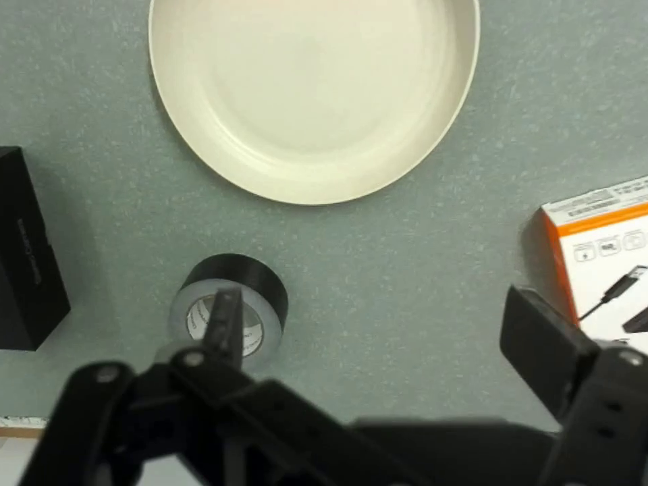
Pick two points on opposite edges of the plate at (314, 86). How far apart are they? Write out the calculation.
True size: about 24.3 cm
Edges: (163, 102), (463, 102)
Size in pixels = 463 - 163 = 300 px
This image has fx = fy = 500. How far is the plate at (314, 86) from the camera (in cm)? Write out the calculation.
Distance = focal length * true size / size in pixels = 500 * 24.3 / 300 = 40.5 cm
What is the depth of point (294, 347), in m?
0.563
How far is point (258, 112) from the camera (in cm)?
43.6
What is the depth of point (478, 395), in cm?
55.0
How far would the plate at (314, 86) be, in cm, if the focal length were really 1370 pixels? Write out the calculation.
Distance = focal length * true size / size in pixels = 1370 * 24.3 / 300 = 111.0 cm
